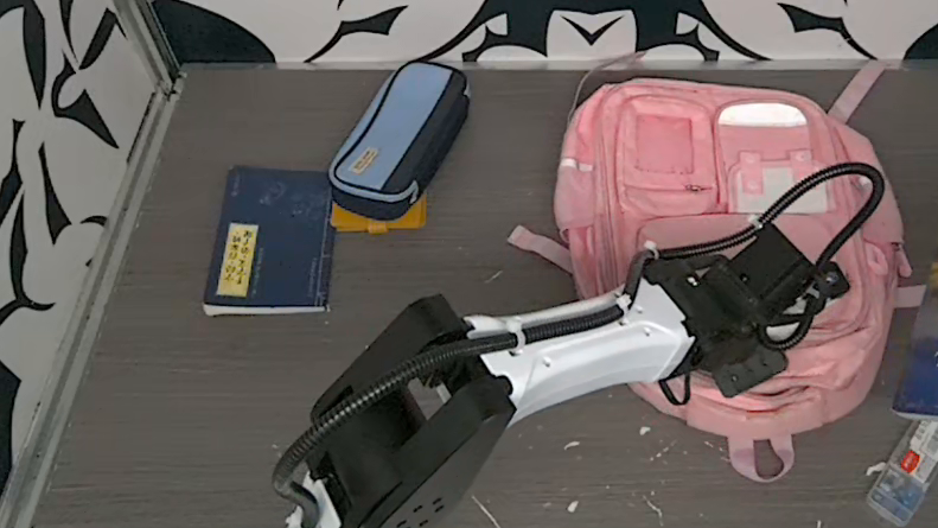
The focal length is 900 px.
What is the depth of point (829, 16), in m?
1.240
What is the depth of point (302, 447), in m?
0.453
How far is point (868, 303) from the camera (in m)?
0.933
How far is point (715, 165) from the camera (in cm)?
106.2
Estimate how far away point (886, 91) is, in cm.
123.3
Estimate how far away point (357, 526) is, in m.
0.524
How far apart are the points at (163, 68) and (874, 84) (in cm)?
98.5
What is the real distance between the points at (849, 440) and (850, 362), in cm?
8.3
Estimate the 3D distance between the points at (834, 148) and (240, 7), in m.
0.794
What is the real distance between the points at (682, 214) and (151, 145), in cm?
72.8
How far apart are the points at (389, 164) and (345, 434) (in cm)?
56.0
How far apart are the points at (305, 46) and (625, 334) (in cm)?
81.8
